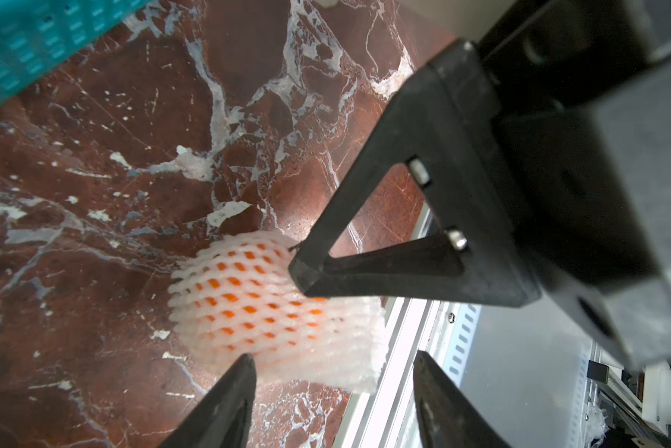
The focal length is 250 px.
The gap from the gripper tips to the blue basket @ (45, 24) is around 15.5 centimeters.
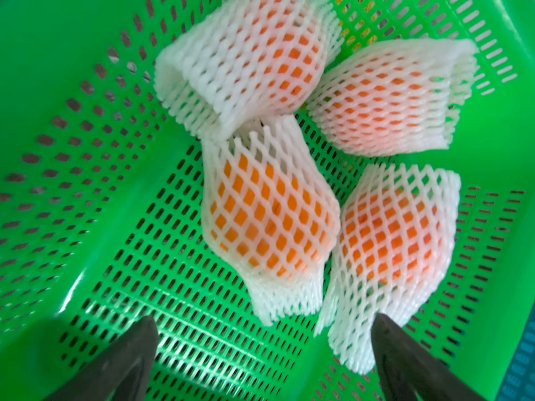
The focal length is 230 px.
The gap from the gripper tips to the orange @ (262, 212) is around 4.8 centimeters.
